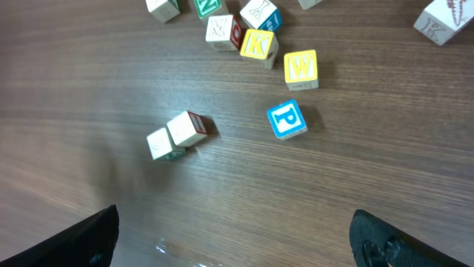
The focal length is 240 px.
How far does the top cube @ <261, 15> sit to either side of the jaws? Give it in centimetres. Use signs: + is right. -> 2.6
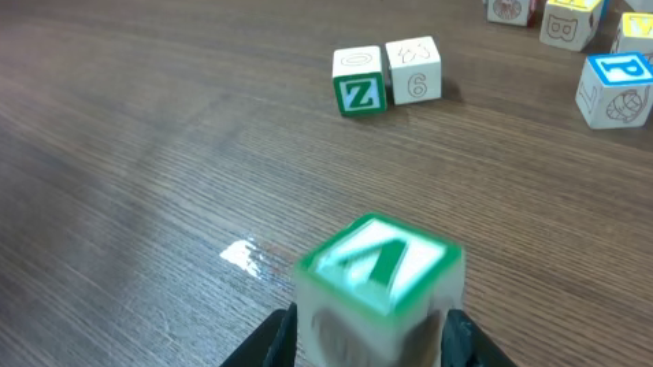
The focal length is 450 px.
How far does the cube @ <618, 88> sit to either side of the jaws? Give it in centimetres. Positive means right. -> 12.8
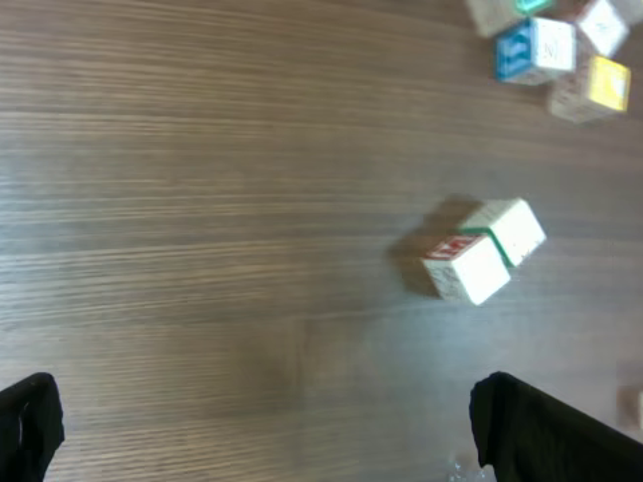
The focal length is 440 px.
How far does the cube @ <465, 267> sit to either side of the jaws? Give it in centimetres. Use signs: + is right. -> 10.7
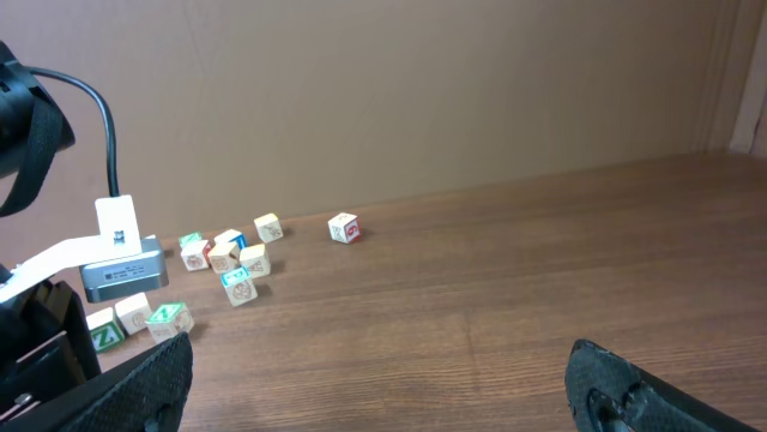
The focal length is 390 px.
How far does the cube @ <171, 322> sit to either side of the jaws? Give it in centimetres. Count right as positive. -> -21.5
